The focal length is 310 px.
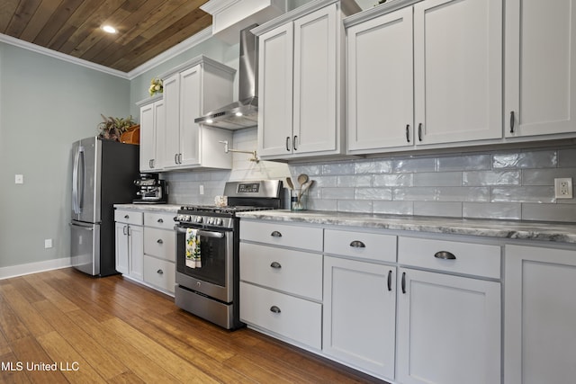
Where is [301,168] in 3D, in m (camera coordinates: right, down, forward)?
(0.12, -0.22, 2.81)

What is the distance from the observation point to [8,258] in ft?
12.8

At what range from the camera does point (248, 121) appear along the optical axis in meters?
3.12

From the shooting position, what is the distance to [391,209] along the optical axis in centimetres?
226

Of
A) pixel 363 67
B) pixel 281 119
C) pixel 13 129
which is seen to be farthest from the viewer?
pixel 13 129

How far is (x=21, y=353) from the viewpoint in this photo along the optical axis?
204 centimetres

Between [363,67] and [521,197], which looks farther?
[363,67]

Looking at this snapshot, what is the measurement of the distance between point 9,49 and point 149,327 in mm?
4094

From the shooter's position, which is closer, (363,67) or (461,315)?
(461,315)

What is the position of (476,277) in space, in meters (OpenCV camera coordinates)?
(0.86, 0.39, 1.40)

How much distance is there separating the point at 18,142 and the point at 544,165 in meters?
5.47

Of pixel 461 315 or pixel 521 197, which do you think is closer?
pixel 461 315

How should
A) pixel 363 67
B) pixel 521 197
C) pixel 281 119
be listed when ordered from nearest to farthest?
1. pixel 521 197
2. pixel 363 67
3. pixel 281 119

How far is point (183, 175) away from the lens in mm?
4152

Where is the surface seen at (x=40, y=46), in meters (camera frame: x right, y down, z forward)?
(-3.33, -1.97, 4.12)

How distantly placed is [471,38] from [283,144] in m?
1.40

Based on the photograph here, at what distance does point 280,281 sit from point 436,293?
1020 millimetres

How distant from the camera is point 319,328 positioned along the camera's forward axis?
76.3 inches

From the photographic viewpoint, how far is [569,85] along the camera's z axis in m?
1.46

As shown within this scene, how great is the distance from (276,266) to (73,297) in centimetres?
242

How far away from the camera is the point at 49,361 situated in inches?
77.4

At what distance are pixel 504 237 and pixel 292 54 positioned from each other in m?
1.91

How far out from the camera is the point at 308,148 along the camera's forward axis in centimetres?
233
